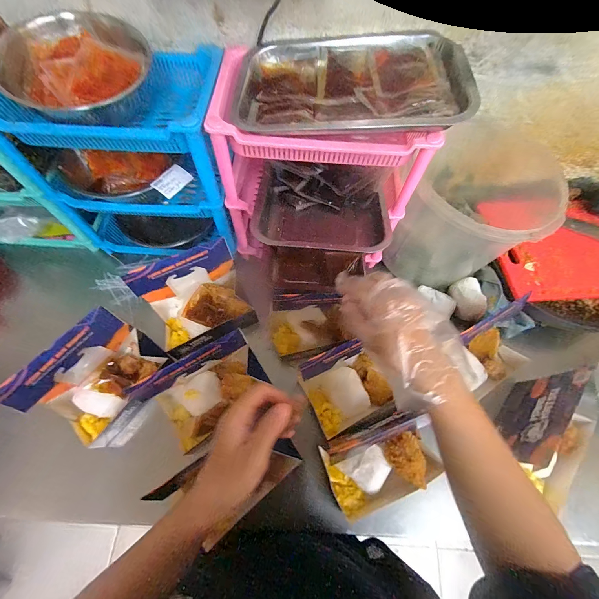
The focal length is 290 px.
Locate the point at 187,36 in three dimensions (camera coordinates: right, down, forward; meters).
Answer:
(-0.170, -0.399, 0.441)

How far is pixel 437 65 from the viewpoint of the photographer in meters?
0.406

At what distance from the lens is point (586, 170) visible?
61.6cm

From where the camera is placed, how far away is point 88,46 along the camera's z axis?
402 mm

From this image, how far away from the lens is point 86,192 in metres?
0.535

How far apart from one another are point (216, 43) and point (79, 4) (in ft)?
0.645

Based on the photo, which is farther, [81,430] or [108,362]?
[108,362]

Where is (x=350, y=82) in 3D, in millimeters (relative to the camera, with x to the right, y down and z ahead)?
(73, -310, 416)

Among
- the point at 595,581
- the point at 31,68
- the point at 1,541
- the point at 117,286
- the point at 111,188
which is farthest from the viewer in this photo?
the point at 1,541

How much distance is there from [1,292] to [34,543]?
99.3 centimetres

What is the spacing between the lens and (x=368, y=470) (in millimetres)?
447

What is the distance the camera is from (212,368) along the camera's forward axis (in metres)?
0.537

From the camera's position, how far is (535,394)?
0.493 metres

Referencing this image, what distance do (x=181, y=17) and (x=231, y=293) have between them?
42.1cm

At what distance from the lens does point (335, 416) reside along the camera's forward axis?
0.485m

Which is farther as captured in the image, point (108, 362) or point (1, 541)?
point (1, 541)

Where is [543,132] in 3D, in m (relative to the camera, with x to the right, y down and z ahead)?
(0.447, -0.307, 0.533)

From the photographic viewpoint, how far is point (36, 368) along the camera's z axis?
0.389 meters

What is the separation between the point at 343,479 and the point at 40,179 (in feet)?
2.262

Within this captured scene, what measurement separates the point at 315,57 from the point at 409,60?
136 millimetres

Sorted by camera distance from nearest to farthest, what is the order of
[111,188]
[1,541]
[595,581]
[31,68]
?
[595,581], [31,68], [111,188], [1,541]

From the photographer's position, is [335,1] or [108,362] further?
[108,362]

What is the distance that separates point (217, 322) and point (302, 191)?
27.8cm
